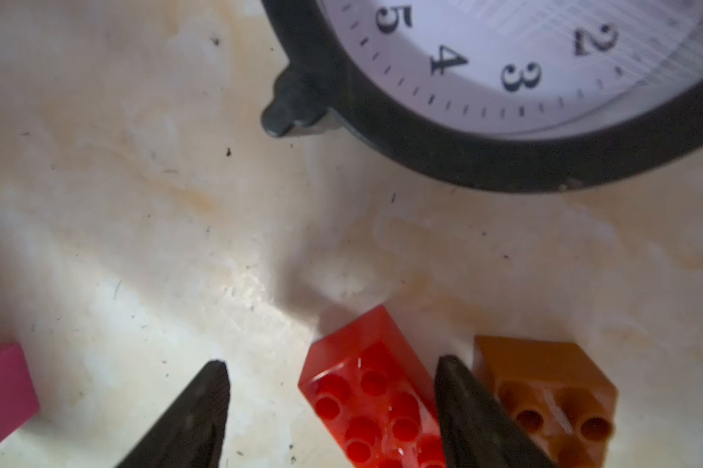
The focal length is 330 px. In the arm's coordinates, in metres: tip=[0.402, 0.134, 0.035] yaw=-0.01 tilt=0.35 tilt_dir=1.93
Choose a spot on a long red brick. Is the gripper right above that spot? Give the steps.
Long red brick: at (373, 406)
Going straight down, the gripper lands at: (330, 377)
Offset right in the picture ≈ 0.013 m
Offset up in the picture ≈ -0.007 m
Picture right, in the arm's axes = (cos(yaw), sin(yaw)) = (cos(-0.01), sin(-0.01)) = (1.000, -0.010)
Picture up, in the arm's axes = (-sin(yaw), cos(yaw)) = (0.010, 1.000)
Move = offset right × picture right + offset up × picture up = 0.013 × (1.000, -0.010) + (-0.007) × (0.010, 1.000) = (0.013, -0.007) m
Goal = tip + move = (0.402, 0.134) + (0.013, -0.007) = (0.415, 0.127) m
Length of the move = √(0.013² + (-0.007)²) = 0.015 m
Lined up (within 0.02 m)? 0.015 < 0.02, so yes
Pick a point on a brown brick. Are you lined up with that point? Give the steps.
Brown brick: at (550, 395)
Going straight down, the gripper lands at: (330, 377)
Offset right in the picture ≈ 0.061 m
Offset up in the picture ≈ 0.003 m
Picture right, in the arm's axes = (cos(yaw), sin(yaw)) = (cos(-0.01), sin(-0.01)) = (1.000, -0.010)
Picture up, in the arm's axes = (-sin(yaw), cos(yaw)) = (0.010, 1.000)
Move = offset right × picture right + offset up × picture up = 0.061 × (1.000, -0.010) + 0.003 × (0.010, 1.000) = (0.061, 0.002) m
Goal = tip + move = (0.402, 0.134) + (0.061, 0.002) = (0.463, 0.136) m
Length of the move = √(0.061² + 0.002²) = 0.061 m
Lined up (within 0.02 m)? 0.061 ≥ 0.02, so no
